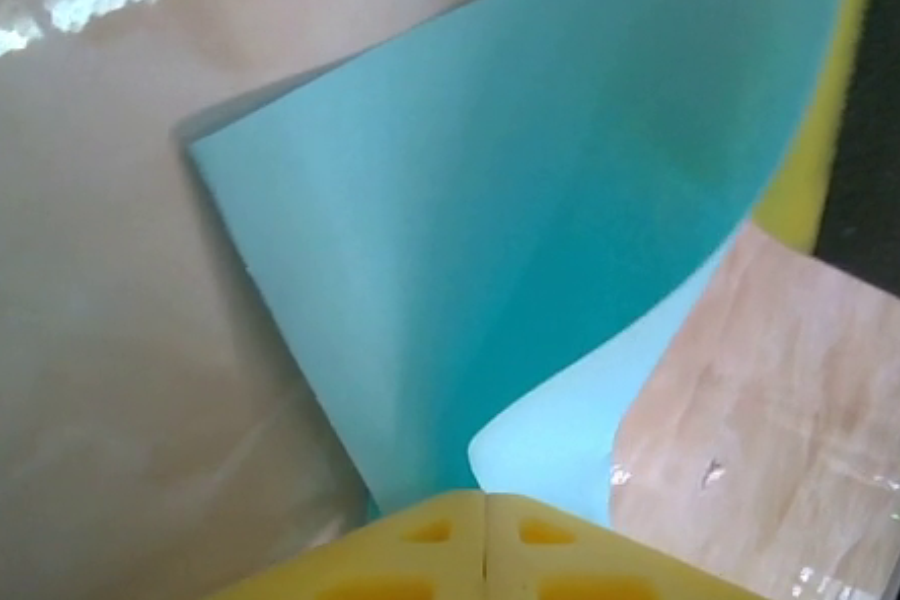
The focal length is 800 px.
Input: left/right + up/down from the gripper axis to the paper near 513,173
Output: 0.1 inches to the right, 1.4 inches up
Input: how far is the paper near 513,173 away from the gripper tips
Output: 1.7 inches
